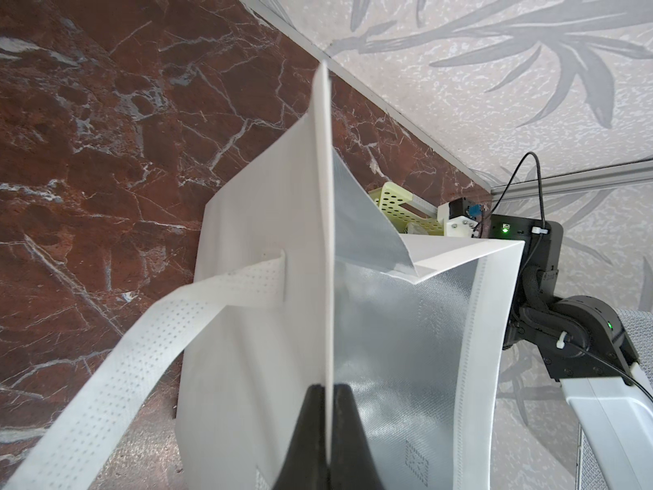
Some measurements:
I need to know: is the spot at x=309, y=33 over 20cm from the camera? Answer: yes
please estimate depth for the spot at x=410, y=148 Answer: Looks like 54.4cm.
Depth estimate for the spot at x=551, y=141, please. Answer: Looks like 55.9cm.
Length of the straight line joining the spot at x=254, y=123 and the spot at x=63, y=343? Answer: About 29.6cm, straight-line.
